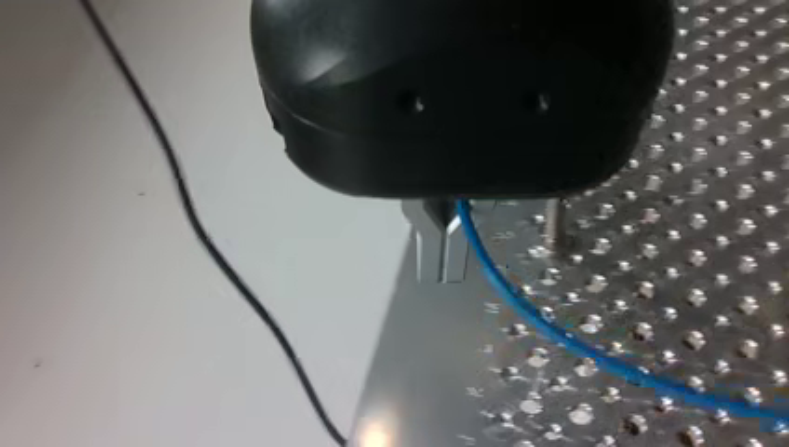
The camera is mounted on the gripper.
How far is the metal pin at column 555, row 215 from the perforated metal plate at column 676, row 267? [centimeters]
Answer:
5.9 centimetres
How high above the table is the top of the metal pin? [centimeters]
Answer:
3.5 centimetres
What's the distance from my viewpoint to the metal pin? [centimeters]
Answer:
25.1 centimetres
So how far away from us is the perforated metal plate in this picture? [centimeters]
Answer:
25.3 centimetres
